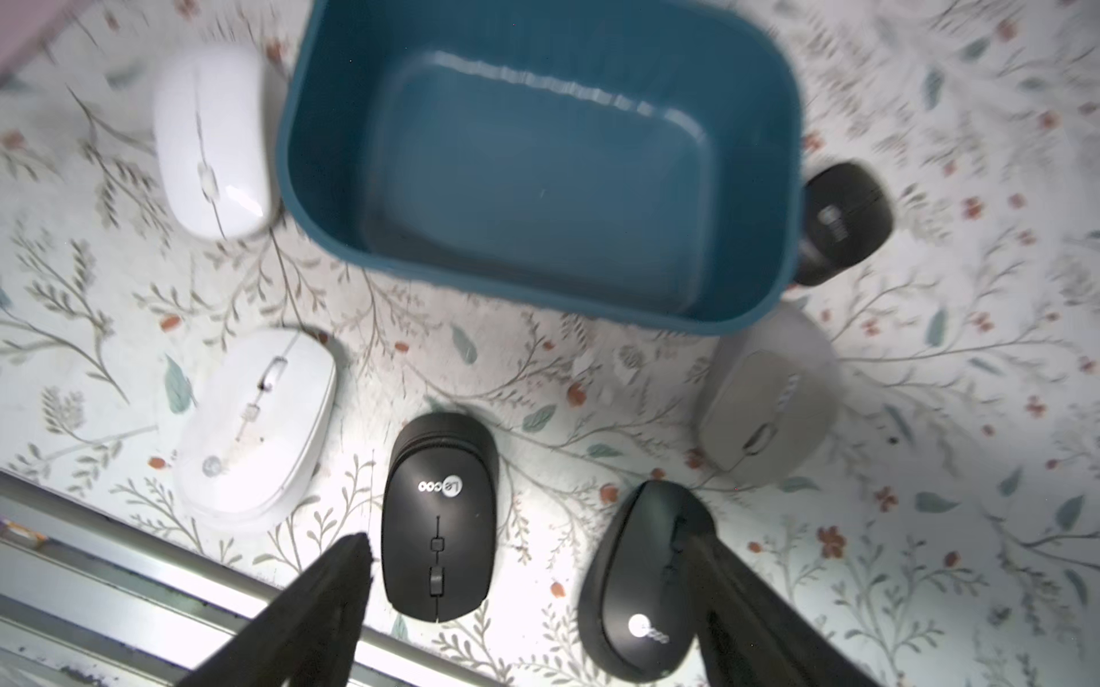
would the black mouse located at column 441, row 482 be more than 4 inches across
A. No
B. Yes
A
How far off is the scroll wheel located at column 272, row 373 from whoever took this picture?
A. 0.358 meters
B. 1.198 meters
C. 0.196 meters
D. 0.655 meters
C
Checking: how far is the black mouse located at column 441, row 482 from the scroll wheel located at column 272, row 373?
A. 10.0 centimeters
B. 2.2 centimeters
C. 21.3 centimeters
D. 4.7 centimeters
A
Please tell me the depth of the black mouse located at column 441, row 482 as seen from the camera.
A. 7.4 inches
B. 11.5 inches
A
